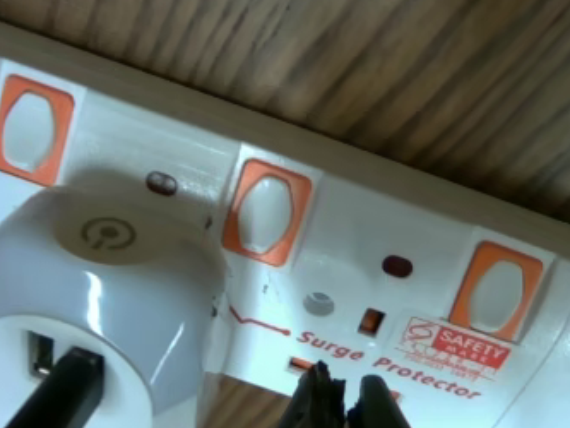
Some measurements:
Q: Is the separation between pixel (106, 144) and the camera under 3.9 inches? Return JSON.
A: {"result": false}
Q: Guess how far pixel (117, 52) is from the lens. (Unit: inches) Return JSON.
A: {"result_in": 5.4}
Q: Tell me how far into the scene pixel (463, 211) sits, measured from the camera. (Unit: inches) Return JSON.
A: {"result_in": 4.8}
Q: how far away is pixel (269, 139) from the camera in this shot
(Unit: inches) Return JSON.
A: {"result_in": 4.9}
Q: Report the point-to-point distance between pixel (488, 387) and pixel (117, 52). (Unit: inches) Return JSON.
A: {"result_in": 4.7}
